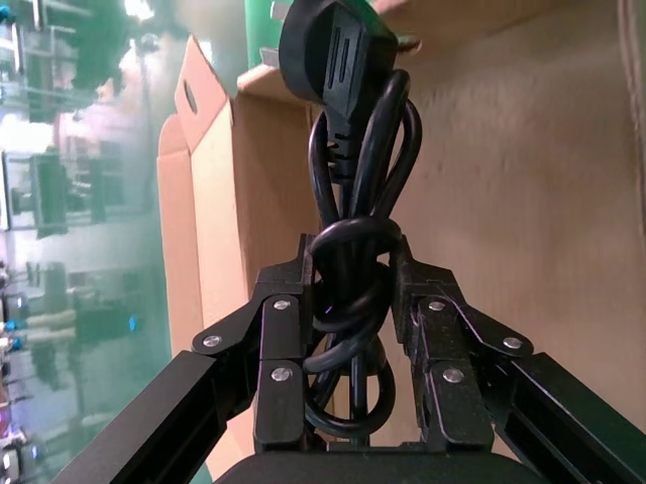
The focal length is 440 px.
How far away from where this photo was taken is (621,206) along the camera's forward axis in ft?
0.580

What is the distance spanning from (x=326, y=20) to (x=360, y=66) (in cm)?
1.9

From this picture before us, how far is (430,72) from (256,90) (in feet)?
0.338

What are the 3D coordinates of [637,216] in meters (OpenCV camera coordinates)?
(0.126, -0.010, 0.173)

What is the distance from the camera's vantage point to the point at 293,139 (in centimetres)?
29.3

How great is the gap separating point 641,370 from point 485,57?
0.156m

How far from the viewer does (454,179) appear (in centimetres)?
23.0

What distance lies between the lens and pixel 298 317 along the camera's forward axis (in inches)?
4.64

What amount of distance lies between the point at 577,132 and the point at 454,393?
0.487 feet

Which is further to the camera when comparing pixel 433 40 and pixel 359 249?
pixel 433 40

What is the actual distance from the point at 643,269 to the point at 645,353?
3.4 centimetres

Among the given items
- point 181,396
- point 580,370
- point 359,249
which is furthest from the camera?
point 580,370

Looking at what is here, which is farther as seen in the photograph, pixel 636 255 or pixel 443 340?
pixel 636 255

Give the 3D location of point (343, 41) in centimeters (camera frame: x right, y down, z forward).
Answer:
(0.7, -6.4, 14.2)

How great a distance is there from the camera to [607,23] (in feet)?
0.576

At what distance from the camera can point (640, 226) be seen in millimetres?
172

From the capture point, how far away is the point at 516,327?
0.211 meters

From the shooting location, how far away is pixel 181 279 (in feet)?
1.523

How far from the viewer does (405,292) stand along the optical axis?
0.134m

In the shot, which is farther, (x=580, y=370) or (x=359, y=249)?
(x=580, y=370)

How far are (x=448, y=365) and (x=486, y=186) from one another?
0.141 metres

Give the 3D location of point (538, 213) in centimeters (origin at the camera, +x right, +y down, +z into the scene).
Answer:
(9.9, -1.3, 20.1)

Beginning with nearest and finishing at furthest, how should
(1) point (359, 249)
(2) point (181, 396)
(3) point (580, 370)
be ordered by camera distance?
(2) point (181, 396) < (1) point (359, 249) < (3) point (580, 370)
